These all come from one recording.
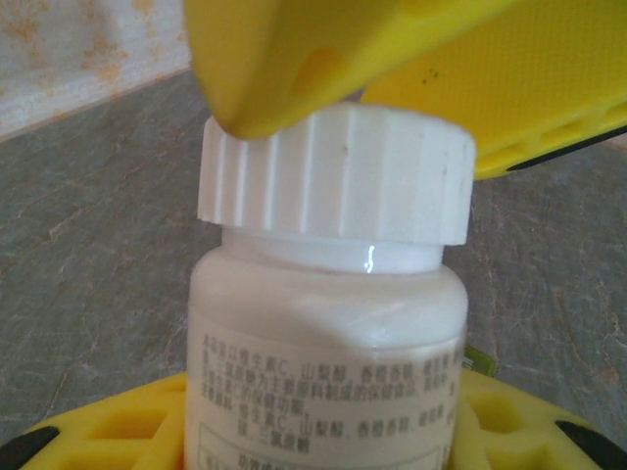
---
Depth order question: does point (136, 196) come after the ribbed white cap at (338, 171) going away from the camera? Yes
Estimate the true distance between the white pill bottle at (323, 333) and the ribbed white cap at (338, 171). About 0.8 inches
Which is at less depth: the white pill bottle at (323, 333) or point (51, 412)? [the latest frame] The white pill bottle at (323, 333)
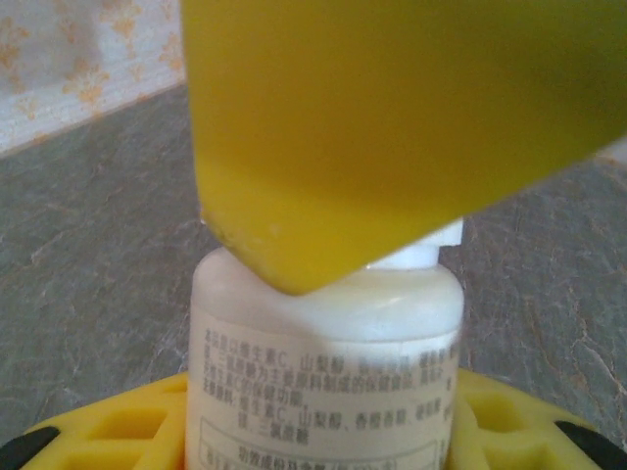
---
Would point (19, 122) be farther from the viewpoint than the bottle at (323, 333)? Yes
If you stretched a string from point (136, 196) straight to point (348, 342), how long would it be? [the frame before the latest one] About 12.8 inches
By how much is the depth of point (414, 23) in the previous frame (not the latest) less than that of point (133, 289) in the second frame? 9.7 inches
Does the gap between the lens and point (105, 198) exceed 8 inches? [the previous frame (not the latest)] Yes
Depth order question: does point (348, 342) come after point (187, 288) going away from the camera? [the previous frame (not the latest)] No
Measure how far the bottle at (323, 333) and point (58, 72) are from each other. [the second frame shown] About 19.7 inches
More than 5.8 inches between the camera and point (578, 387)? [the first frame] Yes
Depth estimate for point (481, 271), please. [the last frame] About 12.6 inches
